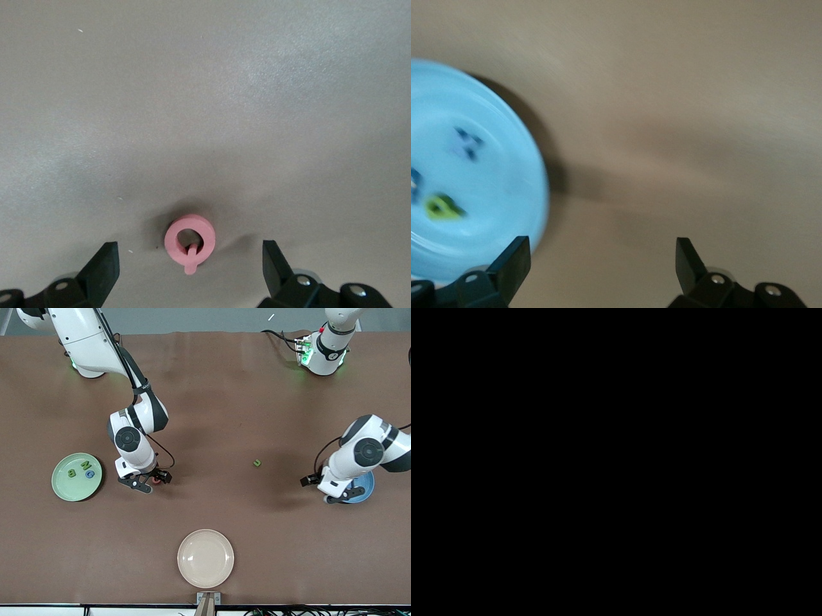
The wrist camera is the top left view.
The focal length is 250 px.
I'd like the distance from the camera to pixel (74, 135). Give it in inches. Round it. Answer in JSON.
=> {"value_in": 6}
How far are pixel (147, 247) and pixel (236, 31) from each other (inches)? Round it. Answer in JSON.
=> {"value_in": 6}
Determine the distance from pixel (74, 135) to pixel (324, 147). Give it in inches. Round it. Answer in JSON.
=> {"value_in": 6}
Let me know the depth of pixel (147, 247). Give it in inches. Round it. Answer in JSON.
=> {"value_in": 7}
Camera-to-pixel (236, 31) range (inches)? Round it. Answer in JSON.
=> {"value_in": 6}
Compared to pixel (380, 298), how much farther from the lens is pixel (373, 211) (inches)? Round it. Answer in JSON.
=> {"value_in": 3}
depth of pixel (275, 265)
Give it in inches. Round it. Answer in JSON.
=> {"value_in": 5}
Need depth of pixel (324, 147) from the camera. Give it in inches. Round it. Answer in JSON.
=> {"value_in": 6}
